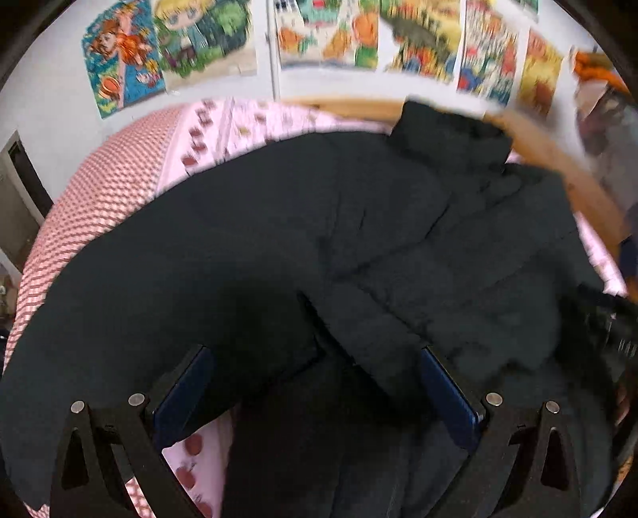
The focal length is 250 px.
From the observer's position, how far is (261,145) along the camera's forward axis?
0.901ft

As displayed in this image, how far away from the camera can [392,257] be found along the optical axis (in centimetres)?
21.0

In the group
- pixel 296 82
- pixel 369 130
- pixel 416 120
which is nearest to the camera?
pixel 416 120

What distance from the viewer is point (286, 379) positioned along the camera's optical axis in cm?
15.2

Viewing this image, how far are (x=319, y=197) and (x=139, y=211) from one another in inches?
6.93

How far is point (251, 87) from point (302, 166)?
46.9 centimetres

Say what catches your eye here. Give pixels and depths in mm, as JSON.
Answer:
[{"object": "pink patterned bed", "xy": [119, 187], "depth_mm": 180}, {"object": "large black padded jacket", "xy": [278, 247], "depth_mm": 190}]

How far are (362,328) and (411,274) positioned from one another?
69mm

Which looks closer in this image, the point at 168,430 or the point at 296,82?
the point at 168,430

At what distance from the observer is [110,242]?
15.1 cm

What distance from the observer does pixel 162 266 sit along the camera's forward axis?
6.00 inches

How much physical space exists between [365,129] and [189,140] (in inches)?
10.81

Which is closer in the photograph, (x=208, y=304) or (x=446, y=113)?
(x=208, y=304)

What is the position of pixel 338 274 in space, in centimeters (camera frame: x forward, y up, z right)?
(19.8, 0.1, 1.8)

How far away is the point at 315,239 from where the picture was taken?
21.0 cm

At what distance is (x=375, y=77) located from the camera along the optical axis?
0.495 meters

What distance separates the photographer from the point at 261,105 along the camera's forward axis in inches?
12.09

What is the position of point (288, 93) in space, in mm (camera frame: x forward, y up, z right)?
(521, 487, -73)
